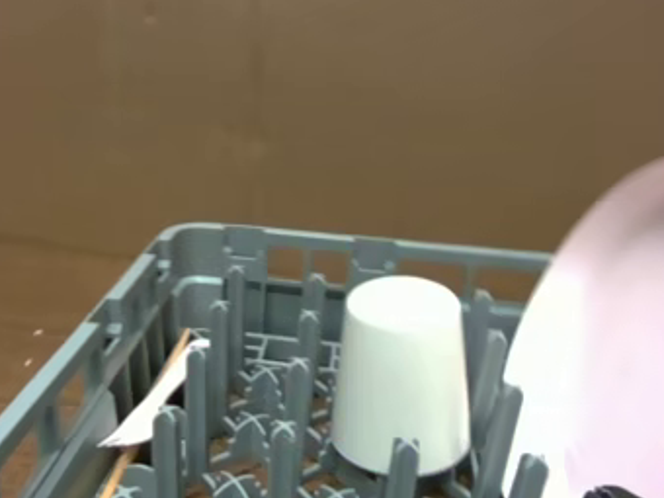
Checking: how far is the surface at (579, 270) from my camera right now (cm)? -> 37.6 centimetres
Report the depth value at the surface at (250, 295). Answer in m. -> 0.478 metres
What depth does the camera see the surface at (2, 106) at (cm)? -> 61.4 centimetres
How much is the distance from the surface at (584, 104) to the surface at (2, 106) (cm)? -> 54.4 centimetres
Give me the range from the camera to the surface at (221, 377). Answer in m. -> 0.377 metres
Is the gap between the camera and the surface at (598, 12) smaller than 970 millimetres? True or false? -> true
